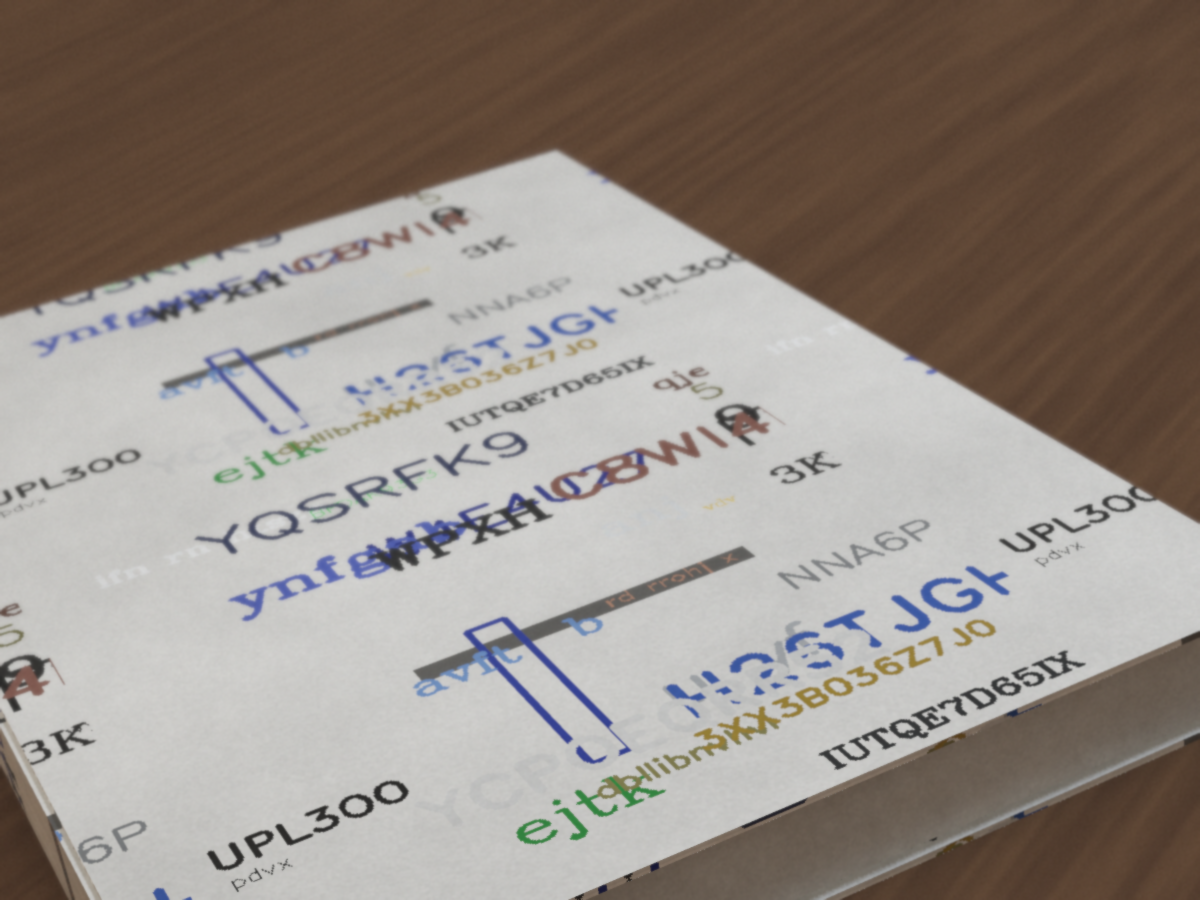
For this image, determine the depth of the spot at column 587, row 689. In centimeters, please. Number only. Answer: 29.2
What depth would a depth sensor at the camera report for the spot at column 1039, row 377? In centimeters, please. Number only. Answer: 38.7
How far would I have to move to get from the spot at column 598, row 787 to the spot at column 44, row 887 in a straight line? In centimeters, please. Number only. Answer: 7.6
